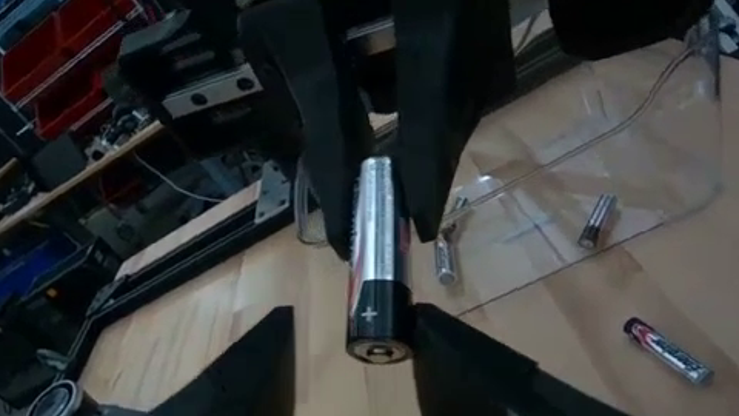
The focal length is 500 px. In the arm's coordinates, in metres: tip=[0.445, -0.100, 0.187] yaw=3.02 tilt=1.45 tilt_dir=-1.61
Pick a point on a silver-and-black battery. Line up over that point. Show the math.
Silver-and-black battery: at (379, 293)
Where the gripper would land: (345, 328)
Gap right in the picture ≈ 0.011 m
Gap up in the picture ≈ -0.004 m
Picture right, in the arm's axes = (cos(yaw), sin(yaw)) = (cos(3.02), sin(3.02)) = (-0.993, 0.121)
Picture up, in the arm's axes = (-sin(yaw), cos(yaw)) = (-0.121, -0.993)
Move = gap right · picture right + gap up · picture up = 0.011 · (-0.993, 0.121) + (-0.004) · (-0.121, -0.993) = (-0.010, 0.005) m
Goal = tip + move = (0.445, -0.100) + (-0.010, 0.005) = (0.435, -0.095) m
Distance to move = √((-0.010)² + 0.005²) = 0.011 m
Lined up already (within 0.02 m)? 0.011 < 0.02, so yes
